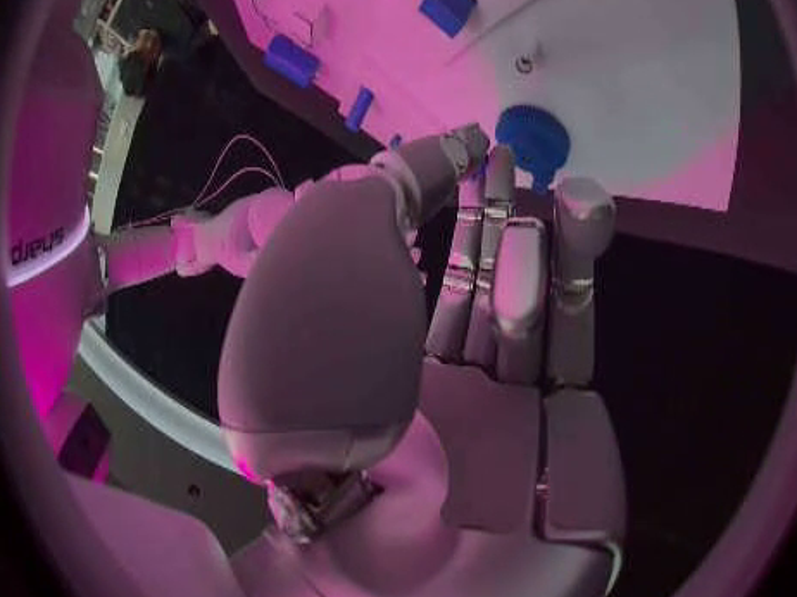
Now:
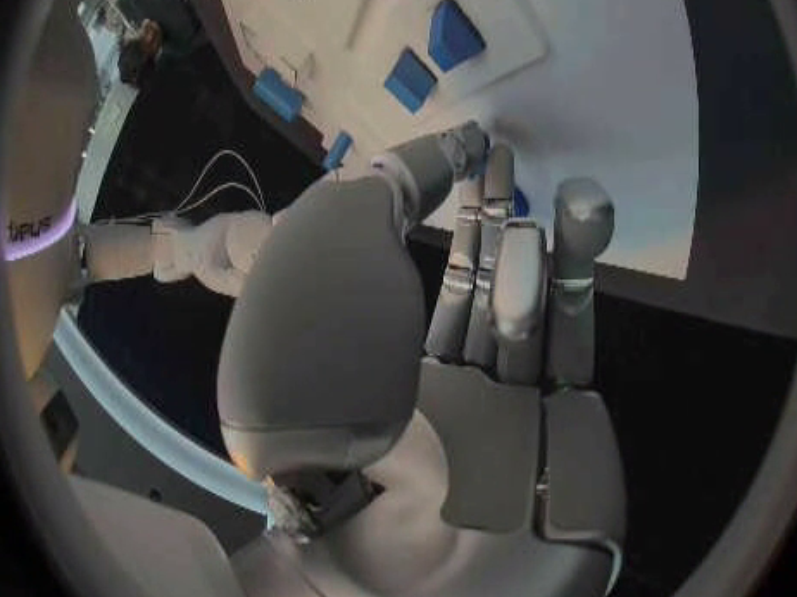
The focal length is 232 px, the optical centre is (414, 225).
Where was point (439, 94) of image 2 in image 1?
[478, 16]
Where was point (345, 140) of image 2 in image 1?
[367, 97]
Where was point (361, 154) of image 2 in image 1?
[384, 111]
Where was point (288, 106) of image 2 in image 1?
[302, 72]
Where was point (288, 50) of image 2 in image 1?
[302, 4]
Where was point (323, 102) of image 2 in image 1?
[340, 61]
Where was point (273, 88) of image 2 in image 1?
[284, 55]
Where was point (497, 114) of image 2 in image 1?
[539, 37]
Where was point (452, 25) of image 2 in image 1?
out of view
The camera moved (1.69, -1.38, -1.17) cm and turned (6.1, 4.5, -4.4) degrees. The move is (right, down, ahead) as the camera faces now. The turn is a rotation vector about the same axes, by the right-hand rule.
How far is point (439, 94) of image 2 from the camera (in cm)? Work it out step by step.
Match in image 1: (478, 16)
Lens distortion: too large to triangulate
Depth by eye ~ 12.5 cm
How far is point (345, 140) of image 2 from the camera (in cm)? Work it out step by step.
Match in image 1: (367, 97)
Lens distortion: too large to triangulate
Depth by eye ~ 23.6 cm
